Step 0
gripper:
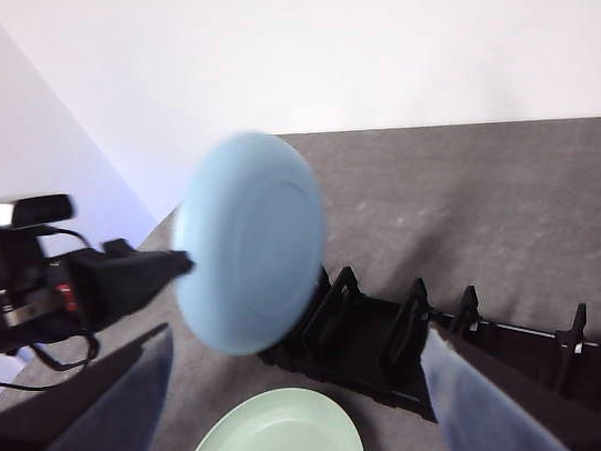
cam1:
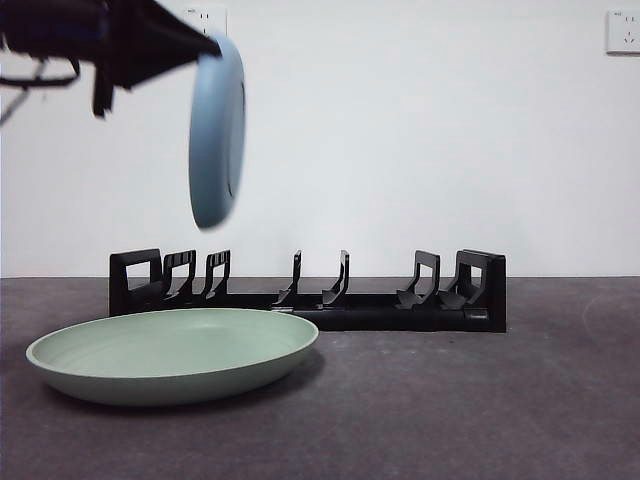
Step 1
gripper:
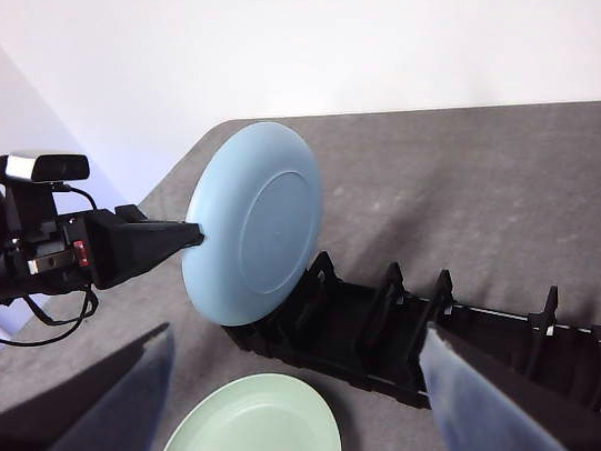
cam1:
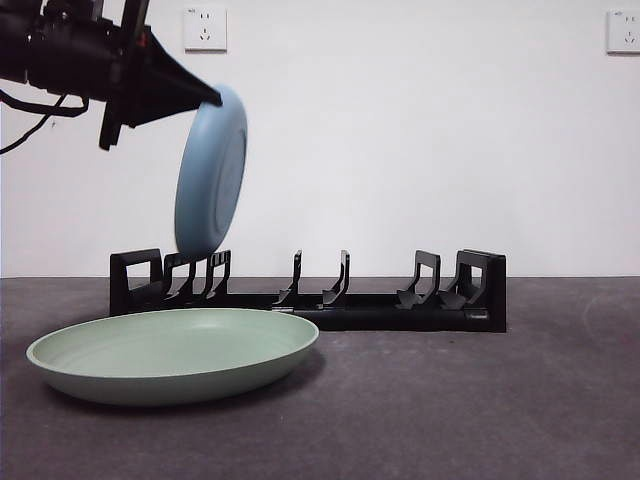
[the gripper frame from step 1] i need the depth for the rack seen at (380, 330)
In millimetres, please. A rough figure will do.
524 mm
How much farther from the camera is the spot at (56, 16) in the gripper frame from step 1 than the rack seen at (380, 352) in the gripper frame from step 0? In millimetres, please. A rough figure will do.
635 mm
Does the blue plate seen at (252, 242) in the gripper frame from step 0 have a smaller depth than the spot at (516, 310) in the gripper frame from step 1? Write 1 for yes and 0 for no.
1
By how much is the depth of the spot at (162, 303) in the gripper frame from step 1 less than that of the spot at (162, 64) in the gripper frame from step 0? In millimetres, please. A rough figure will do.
368 mm
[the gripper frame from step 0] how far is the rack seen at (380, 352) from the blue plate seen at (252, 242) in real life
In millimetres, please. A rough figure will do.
184 mm
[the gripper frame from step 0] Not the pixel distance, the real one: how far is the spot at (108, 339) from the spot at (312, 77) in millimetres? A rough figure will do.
570 mm
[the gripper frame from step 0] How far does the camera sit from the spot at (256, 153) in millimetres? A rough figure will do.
405 mm
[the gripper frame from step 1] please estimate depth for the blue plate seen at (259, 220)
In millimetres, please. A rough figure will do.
434 mm
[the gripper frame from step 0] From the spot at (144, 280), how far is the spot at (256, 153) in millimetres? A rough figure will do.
132 mm
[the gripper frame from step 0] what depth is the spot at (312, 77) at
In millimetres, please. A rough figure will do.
920 mm
